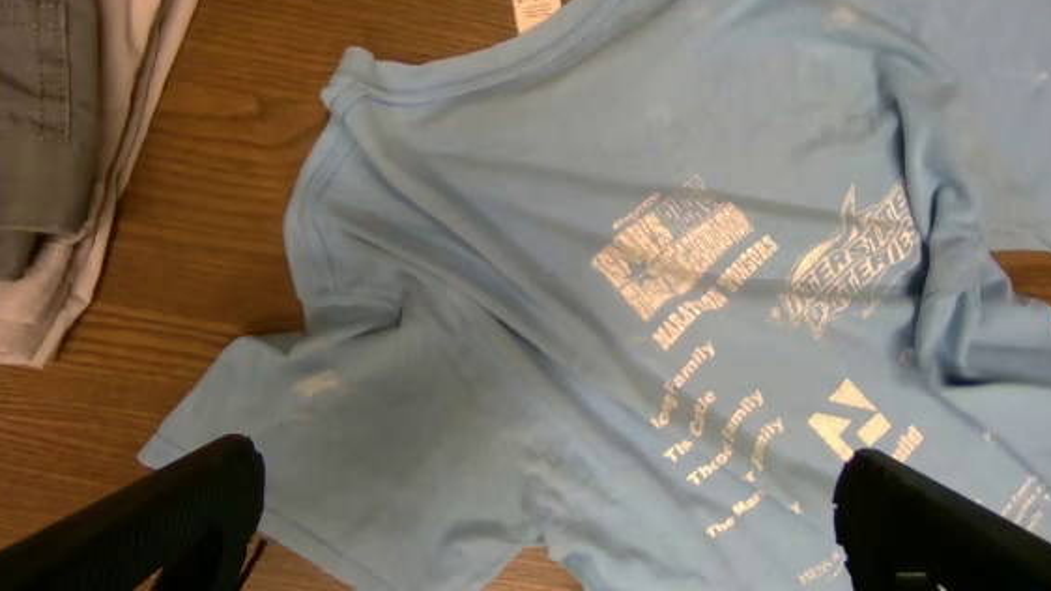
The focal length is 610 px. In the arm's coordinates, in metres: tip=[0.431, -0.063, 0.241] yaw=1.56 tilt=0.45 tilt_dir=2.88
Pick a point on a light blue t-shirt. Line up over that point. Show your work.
Light blue t-shirt: at (649, 217)
Spot straight below the gripper: (500, 307)
Offset right in the picture ≈ 0.084 m
Offset up in the picture ≈ 0.051 m
Picture right, in the arm's axes = (cos(yaw), sin(yaw)) = (cos(1.56), sin(1.56)) = (0.011, 1.000)
Picture up, in the arm's axes = (-sin(yaw), cos(yaw)) = (-1.000, 0.011)
Move = offset right × picture right + offset up × picture up = 0.084 × (0.011, 1.000) + 0.051 × (-1.000, 0.011) = (-0.050, 0.085) m
Goal = tip + move = (0.431, -0.063) + (-0.050, 0.085) = (0.381, 0.022) m
Length of the move = √((-0.050)² + 0.085²) = 0.099 m
Lined up already (within 0.02 m)? 0.099 ≥ 0.02, so no
